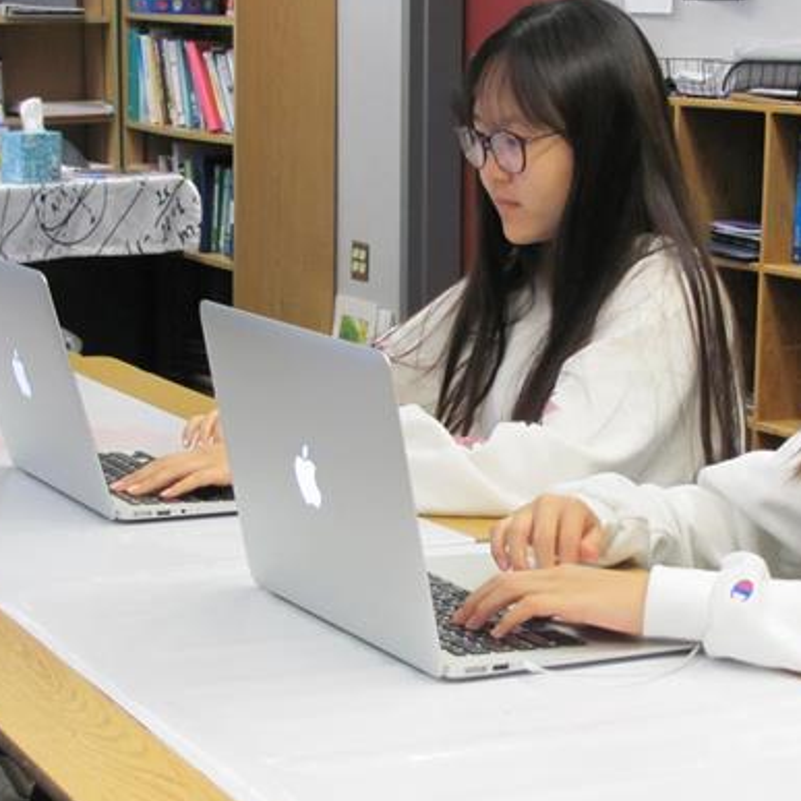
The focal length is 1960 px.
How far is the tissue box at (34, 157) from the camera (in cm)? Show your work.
Edge pixels: (0, 157), (62, 157)
True size ≈ 14.5 cm
Size in pixels = 62 - 0 = 62 px
Depth = focal length × true size / size in pixels = 1960 × 14.5 / 62 = 458.4 cm
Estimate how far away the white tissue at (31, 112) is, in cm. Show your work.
Edge pixels: (31, 97), (31, 132)
True size ≈ 8.5 cm
Size in pixels = 132 - 97 = 35 px
Depth = focal length × true size / size in pixels = 1960 × 8.5 / 35 = 476.0 cm
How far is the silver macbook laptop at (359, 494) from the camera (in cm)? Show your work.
Edge pixels: (203, 301), (588, 665)
True size ≈ 42.0 cm
Size in pixels = √((588 - 203)² + (665 - 301)²) = 530 px
Depth = focal length × true size / size in pixels = 1960 × 42.0 / 530 = 155.3 cm
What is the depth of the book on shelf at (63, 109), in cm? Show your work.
Edge pixels: (12, 107), (115, 110)
True size ≈ 31.7 cm
Size in pixels = √((115 - 12)² + (110 - 107)²) = 103 px
Depth = focal length × true size / size in pixels = 1960 × 31.7 / 103 = 603.2 cm
